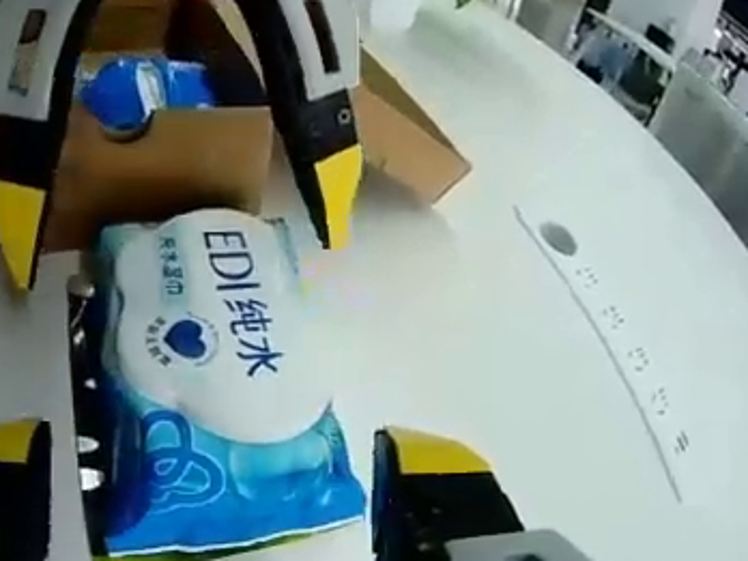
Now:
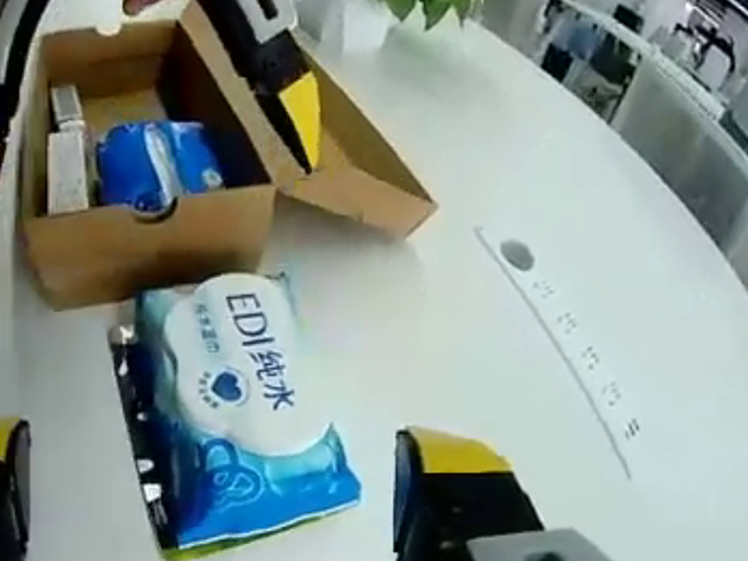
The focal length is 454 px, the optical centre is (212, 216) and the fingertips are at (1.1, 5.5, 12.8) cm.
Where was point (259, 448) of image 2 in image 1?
[223, 428]
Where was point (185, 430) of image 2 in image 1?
[127, 396]
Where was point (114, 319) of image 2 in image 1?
[77, 266]
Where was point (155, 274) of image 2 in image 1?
[124, 204]
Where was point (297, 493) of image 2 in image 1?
[278, 499]
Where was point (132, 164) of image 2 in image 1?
[117, 96]
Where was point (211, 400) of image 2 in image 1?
[161, 354]
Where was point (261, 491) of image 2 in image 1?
[221, 490]
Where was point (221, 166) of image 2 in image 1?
[218, 101]
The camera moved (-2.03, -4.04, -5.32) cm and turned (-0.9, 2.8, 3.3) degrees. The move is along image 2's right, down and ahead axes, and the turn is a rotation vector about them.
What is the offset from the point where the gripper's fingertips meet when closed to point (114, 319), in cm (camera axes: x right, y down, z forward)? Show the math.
Match in image 1: (77, 266)
Lens distortion: small
With the camera's turn undone = (77, 266) rotated by (0.9, -2.8, -3.3) degrees = (56, 268)
Disparity in x = 56 - 114 = -58 px
Pixels from centre = 56 - 212 = -156 px
Depth = (focal length * move right - pixels from centre * move ahead) / disparity = (454 * (-2.03) - (-156) * (-5.32)) / (-58) = (-921.62 - 829.92) / (-58) = -1751.54 / (-58) = 30.2 cm
Right of the camera ~ -6.7 cm
Down from the camera ~ 7.1 cm
Offset = (right, down, depth) - fingertips = (-6.7, 7.1, 30.2) - (1.1, 5.5, 12.8) = (-7.8, 1.6, 17.4) cm
Would closing now pinch that exact spot? no
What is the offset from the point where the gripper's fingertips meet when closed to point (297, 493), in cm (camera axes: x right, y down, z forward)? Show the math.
Match in image 1: (278, 499)
Lens distortion: too large to triangulate
Depth ~ 18.3 cm
Right of the camera ~ 4.0 cm
Down from the camera ~ 13.1 cm
Offset = (right, down, depth) - fingertips = (4.0, 13.1, 18.3) - (1.1, 5.5, 12.8) = (2.9, 7.6, 5.5) cm
Would closing now pinch that exact spot? no
